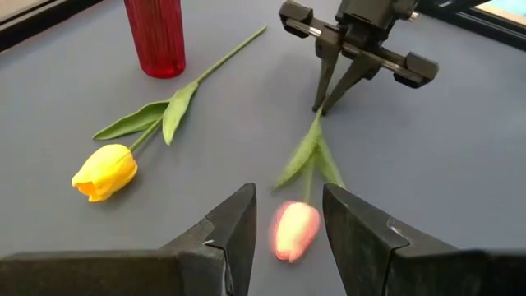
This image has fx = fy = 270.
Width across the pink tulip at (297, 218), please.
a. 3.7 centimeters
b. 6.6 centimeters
a
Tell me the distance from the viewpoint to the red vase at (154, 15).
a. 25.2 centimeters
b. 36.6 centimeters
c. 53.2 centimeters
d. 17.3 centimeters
a
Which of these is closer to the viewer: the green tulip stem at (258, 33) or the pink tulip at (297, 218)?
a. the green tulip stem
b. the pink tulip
b
